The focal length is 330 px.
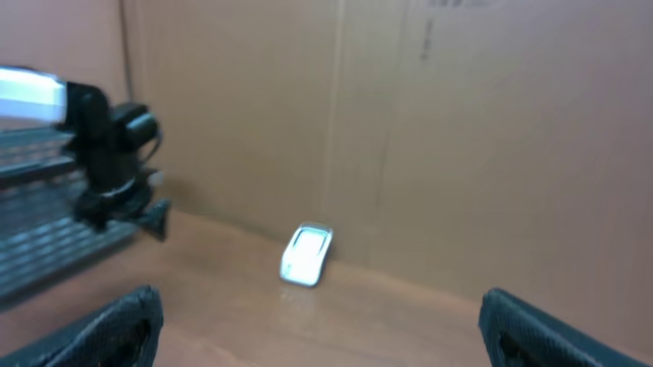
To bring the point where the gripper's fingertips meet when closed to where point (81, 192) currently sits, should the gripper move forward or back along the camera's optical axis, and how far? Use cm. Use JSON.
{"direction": "forward", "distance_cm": 43.3}

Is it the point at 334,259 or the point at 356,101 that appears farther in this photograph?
the point at 334,259

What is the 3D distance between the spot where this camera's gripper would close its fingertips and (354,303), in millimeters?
670

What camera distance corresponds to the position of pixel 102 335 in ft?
0.231

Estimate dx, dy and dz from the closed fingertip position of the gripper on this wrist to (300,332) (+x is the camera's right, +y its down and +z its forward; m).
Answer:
(-0.044, 0.253, 0.534)

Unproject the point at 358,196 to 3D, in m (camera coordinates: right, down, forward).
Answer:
(0.086, 0.034, 0.809)

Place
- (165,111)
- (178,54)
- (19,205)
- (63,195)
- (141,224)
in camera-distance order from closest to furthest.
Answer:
1. (141,224)
2. (19,205)
3. (63,195)
4. (178,54)
5. (165,111)

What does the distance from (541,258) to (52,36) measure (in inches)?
51.20

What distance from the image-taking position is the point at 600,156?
582mm

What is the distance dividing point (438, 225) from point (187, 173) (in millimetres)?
766

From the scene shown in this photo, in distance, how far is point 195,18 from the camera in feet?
2.879

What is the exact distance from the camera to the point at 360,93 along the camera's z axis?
29.05 inches

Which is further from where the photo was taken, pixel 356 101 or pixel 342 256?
pixel 342 256

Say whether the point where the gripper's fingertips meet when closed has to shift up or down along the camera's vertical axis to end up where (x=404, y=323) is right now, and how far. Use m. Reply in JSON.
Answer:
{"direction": "down", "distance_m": 0.254}

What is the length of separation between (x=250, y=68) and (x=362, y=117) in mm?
324

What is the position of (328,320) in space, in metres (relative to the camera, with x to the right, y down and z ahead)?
(0.009, 0.279, 0.664)

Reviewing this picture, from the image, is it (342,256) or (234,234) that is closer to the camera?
(342,256)

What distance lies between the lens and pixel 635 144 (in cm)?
55.7

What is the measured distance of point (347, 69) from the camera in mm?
736

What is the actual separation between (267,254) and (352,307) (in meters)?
0.279

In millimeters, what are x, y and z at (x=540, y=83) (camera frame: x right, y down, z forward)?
(391, -179, 591)

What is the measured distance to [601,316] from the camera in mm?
650

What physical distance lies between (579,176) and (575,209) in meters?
0.064

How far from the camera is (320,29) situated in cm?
73.8

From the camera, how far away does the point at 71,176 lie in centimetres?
63.0

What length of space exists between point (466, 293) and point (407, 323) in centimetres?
18.2

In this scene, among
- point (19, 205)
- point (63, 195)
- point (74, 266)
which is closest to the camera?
point (19, 205)
